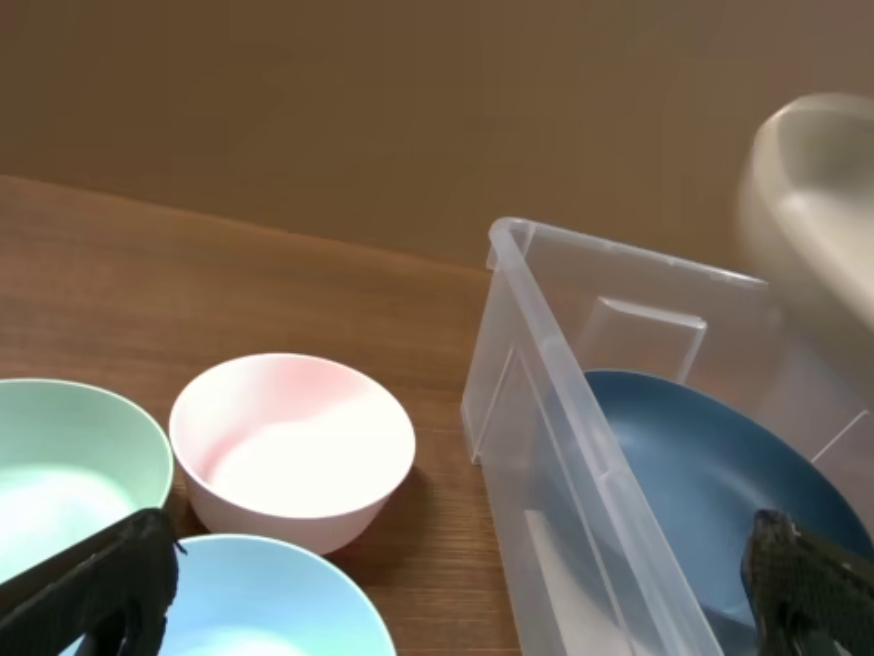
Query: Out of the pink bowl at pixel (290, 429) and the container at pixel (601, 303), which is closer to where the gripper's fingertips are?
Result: the pink bowl
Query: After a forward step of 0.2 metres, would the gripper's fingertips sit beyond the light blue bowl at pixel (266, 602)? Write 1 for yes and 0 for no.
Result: 1
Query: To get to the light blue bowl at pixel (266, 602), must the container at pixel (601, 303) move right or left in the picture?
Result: left
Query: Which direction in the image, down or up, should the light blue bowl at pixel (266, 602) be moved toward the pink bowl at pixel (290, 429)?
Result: up
